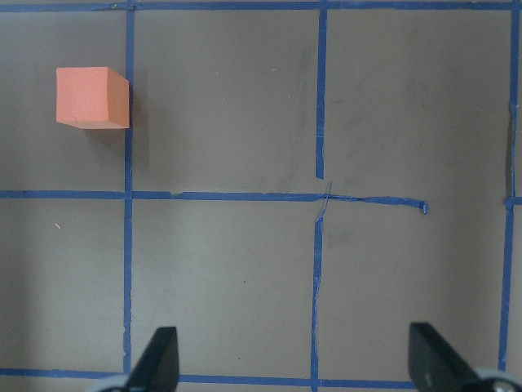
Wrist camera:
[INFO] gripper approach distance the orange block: 27.0 centimetres
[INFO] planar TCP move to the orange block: left 20.2 centimetres, up 14.5 centimetres
